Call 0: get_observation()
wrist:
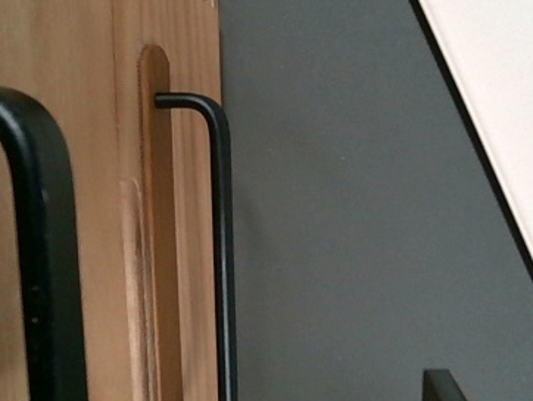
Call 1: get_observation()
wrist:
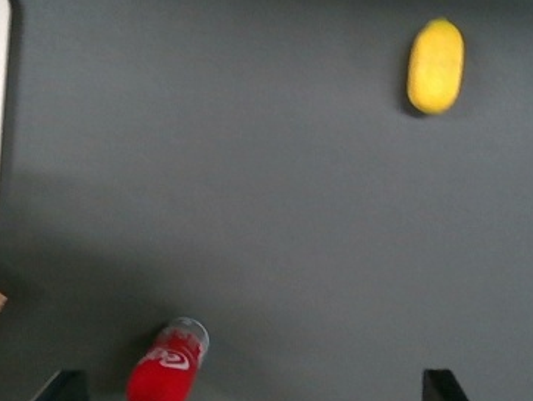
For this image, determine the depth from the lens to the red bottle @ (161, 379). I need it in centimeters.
48.6 centimetres
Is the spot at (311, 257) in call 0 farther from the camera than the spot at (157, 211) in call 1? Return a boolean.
False
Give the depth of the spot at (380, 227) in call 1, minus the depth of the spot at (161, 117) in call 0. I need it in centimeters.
32.7 centimetres
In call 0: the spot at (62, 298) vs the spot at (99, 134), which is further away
The spot at (99, 134)
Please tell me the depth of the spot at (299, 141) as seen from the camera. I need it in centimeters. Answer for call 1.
58.2 centimetres
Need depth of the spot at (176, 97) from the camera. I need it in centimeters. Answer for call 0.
25.7 centimetres
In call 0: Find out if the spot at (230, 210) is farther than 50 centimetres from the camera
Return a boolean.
False
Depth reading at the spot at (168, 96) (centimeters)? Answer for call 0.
25.8 centimetres
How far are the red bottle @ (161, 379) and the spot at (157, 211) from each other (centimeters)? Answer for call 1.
18.2 centimetres
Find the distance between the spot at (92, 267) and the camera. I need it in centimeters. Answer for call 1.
61.3 centimetres
